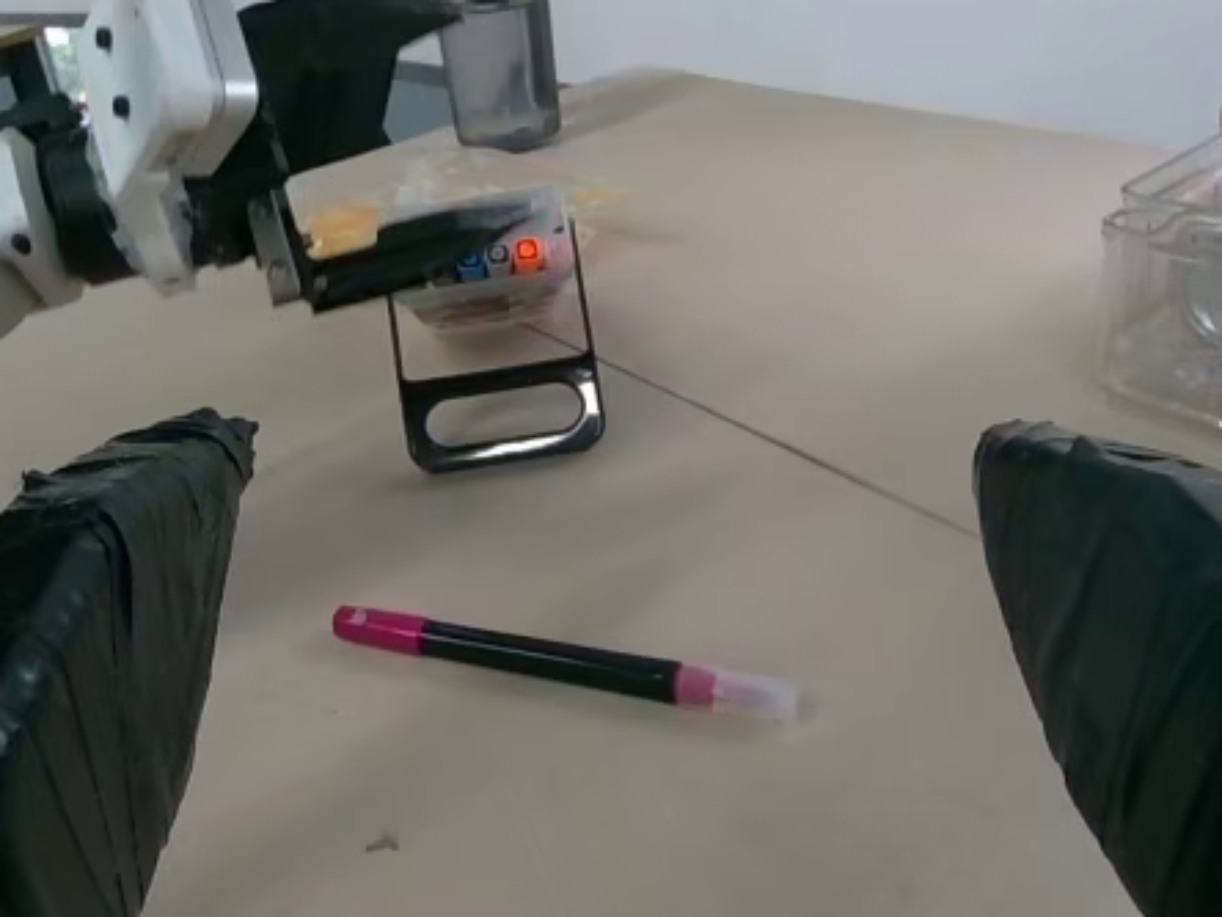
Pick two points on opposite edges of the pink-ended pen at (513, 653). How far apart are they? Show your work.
Real size ≈ 13.9 cm
Endpoints: (333, 621), (796, 704)
Size in the image = sqrt((796 - 333)^2 + (704 - 621)^2) = 470 px
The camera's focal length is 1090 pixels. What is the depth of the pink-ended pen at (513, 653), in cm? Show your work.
Depth = focal length * real size / size in the image = 1090 * 13.9 / 470 = 32.2 cm
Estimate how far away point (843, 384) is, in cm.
42.1
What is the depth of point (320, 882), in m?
0.262
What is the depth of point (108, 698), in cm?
6.9
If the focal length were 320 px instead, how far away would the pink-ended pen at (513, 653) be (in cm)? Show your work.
Depth = focal length * real size / size in the image = 320 * 13.9 / 470 = 9.5 cm
